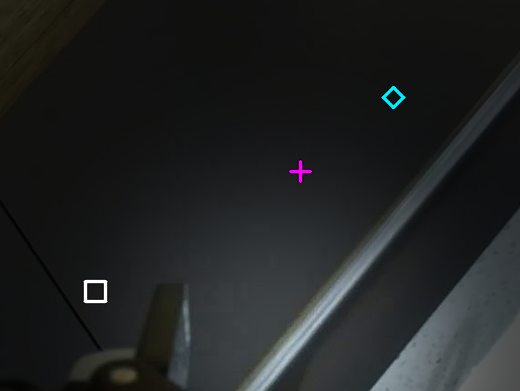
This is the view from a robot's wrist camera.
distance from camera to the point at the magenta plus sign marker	18.1 inches
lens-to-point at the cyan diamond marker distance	17.7 inches
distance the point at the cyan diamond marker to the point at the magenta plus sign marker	3.1 inches
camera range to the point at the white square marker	20.3 inches
